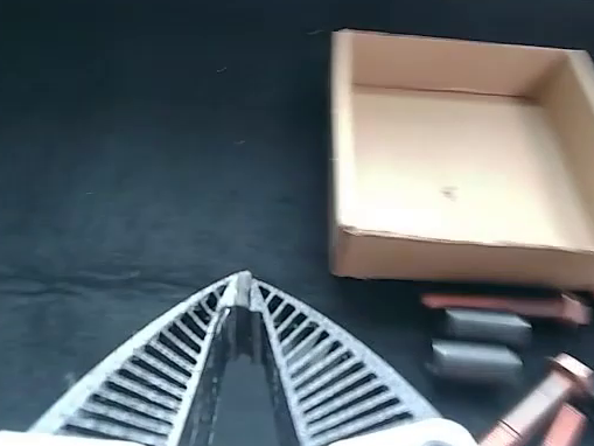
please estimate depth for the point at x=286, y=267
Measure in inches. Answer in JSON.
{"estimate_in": 12}
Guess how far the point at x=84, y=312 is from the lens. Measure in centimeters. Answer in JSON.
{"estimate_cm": 28}
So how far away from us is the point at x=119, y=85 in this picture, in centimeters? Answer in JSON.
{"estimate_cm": 44}
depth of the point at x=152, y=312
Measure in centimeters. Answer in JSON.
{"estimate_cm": 28}
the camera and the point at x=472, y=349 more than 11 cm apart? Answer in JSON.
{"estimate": true}
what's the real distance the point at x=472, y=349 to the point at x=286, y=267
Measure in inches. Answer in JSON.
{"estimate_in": 4}
